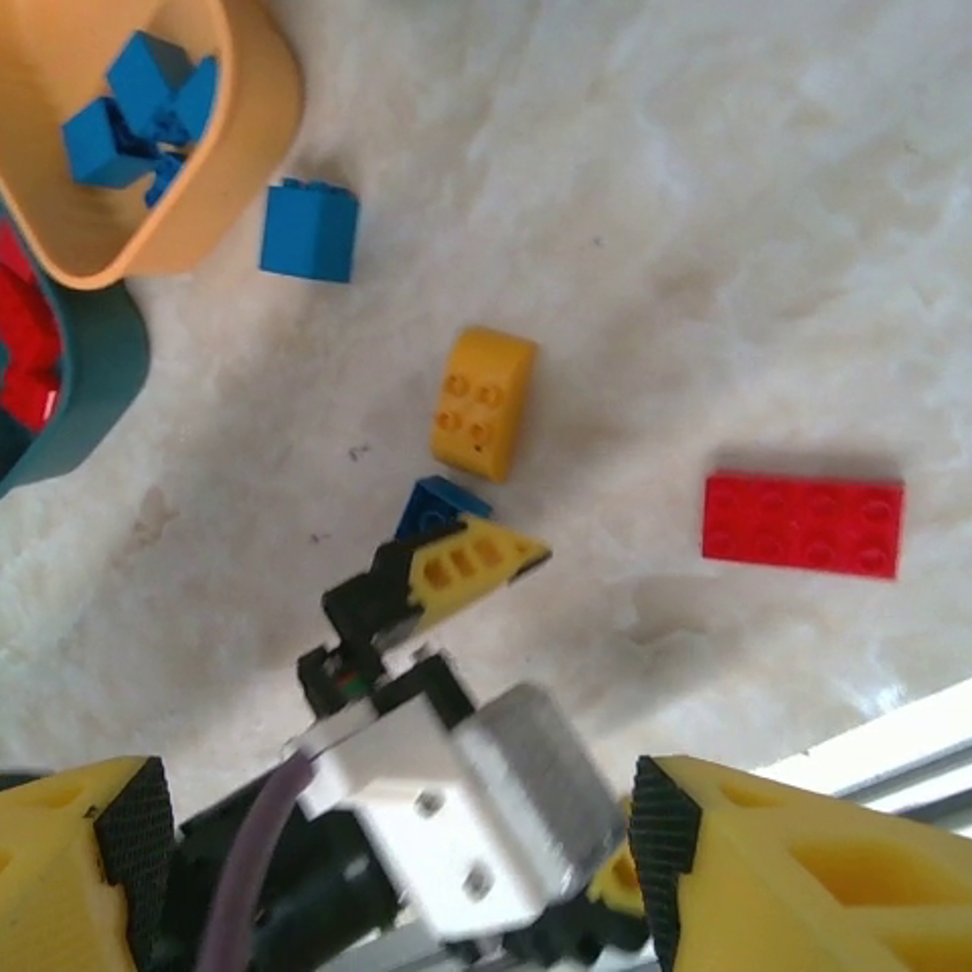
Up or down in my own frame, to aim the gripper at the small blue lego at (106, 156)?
up
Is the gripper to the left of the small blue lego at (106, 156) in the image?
no
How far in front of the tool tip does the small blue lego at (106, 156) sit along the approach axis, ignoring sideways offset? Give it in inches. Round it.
approximately 15 in
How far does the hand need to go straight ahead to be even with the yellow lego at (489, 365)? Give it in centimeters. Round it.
approximately 25 cm
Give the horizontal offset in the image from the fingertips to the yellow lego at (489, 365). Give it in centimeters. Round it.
right: 4 cm
